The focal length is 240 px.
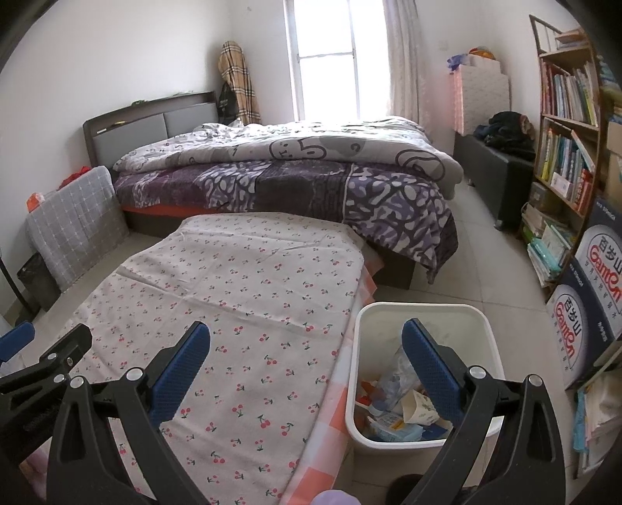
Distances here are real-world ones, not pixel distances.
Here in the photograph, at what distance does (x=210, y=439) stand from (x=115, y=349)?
0.839 ft

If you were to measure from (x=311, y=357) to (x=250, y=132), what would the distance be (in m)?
1.75

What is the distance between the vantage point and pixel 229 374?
0.927ft

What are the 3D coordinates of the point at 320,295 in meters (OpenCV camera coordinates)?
(0.024, 0.062, 0.388)

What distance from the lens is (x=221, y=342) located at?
329 mm

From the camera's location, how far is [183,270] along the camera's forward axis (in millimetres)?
473

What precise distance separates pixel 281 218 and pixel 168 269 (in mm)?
312

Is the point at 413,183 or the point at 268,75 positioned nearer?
the point at 413,183

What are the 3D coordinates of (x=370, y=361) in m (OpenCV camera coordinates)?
(0.127, 0.206, 0.431)

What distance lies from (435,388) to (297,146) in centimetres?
79.5

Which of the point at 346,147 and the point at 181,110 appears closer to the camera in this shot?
the point at 346,147

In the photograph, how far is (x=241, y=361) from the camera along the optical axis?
11.83 inches

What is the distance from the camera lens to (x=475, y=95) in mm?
1221

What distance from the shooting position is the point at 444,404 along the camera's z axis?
0.06 metres

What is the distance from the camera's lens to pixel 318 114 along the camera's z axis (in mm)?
2449

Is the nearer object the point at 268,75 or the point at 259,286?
the point at 259,286

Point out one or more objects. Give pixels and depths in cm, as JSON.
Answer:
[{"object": "white bin", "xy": [422, 311], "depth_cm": 35.1}, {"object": "trash", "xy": [393, 401], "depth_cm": 39.7}]

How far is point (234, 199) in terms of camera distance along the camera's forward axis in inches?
29.19
